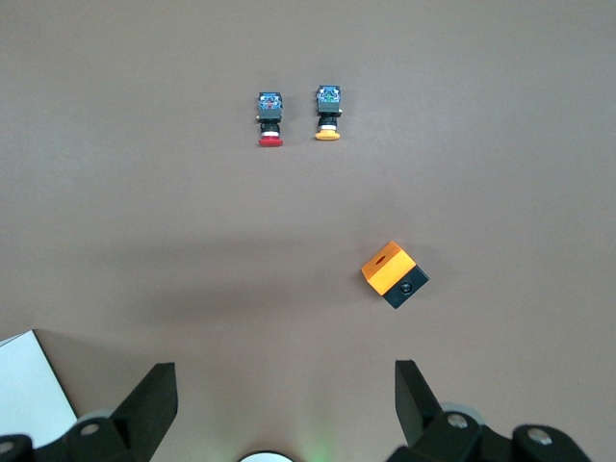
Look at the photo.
Prompt: Give the depth of the spot at (423, 393) relative to the camera. Give it in millimetres.
Response: 122 mm

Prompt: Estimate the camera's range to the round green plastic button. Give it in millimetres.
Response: No round green plastic button visible

Prompt: Tell me the distance between the camera and the yellow-capped button. Give it in millimetres.
Response: 577 mm

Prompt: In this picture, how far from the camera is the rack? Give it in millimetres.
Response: Not found

Prompt: Tell me the distance between the red-capped button at (270, 119) and the spot at (32, 296). Give it in millimetres.
Response: 519 mm

